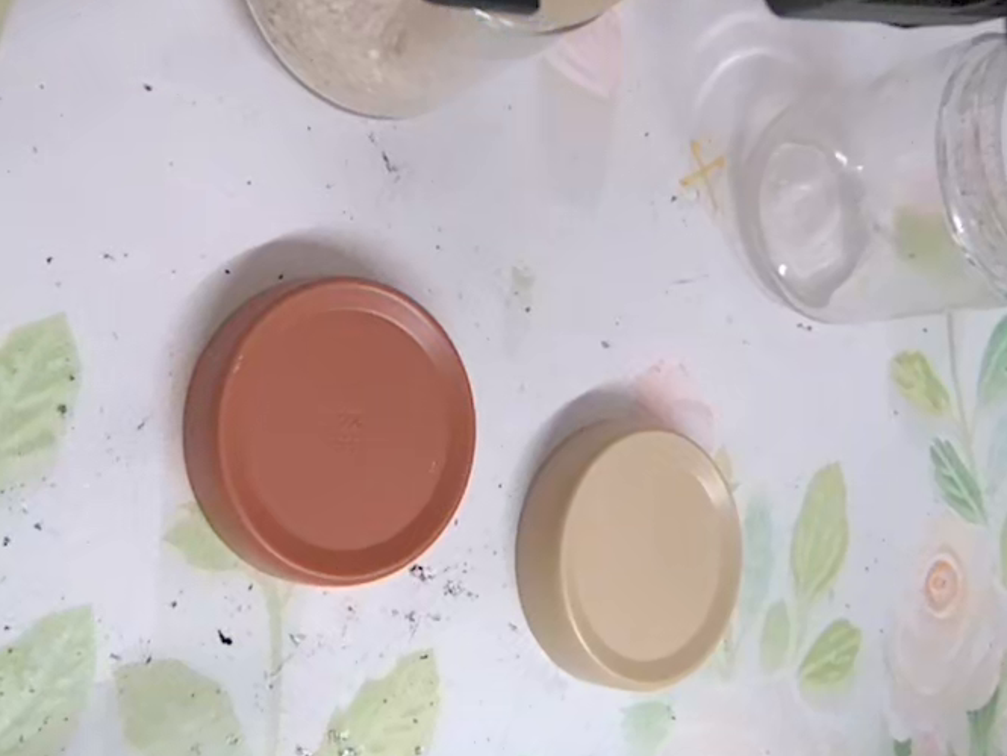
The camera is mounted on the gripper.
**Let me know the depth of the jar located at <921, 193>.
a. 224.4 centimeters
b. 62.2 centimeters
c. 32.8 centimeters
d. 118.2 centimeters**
c

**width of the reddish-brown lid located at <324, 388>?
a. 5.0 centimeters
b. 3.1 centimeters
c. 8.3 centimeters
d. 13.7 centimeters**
c

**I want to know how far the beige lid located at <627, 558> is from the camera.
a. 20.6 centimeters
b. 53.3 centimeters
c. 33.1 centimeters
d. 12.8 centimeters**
c

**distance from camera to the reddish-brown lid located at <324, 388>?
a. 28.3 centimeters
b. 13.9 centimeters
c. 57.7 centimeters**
a

